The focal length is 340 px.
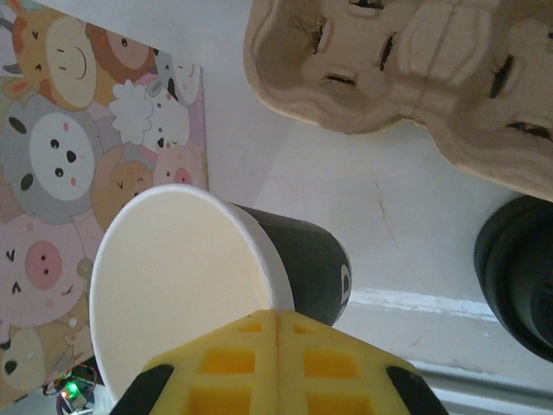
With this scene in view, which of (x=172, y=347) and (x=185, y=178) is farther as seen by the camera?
(x=185, y=178)

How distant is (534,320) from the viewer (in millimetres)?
166

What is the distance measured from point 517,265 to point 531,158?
0.060 metres

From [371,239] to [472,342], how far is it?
100mm

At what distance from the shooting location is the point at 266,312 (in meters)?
0.088

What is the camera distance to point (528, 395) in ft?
0.746

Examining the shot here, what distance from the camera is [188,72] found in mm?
296

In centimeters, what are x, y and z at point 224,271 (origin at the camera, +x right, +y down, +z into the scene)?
(-2.3, 3.0, 15.8)

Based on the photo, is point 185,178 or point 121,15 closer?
point 185,178

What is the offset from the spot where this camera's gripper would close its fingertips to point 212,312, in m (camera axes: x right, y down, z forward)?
(-0.030, 0.015, 0.063)

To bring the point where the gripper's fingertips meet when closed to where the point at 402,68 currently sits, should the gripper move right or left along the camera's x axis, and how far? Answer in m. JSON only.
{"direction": "right", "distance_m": 0.062}

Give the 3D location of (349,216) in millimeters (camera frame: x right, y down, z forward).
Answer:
(59, 7, 267)

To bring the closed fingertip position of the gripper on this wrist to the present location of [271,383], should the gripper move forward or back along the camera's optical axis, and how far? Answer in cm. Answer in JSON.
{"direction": "back", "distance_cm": 3.6}

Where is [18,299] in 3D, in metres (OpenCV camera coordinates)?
(-0.135, 0.048, 0.177)

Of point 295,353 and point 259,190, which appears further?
point 259,190

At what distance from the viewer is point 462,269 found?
0.236 meters

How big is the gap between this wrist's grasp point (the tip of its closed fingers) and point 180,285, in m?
0.073

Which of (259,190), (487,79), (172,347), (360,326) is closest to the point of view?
(172,347)

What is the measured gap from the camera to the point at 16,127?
0.177 m

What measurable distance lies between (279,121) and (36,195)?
18.0 centimetres

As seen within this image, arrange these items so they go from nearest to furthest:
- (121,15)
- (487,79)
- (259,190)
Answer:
(487,79)
(259,190)
(121,15)

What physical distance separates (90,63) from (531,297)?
0.285 metres

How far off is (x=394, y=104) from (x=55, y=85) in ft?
0.624

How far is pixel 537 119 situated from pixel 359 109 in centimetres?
9.2

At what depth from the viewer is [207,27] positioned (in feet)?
0.994

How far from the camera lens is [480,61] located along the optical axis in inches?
6.09

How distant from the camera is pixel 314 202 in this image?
0.278 metres
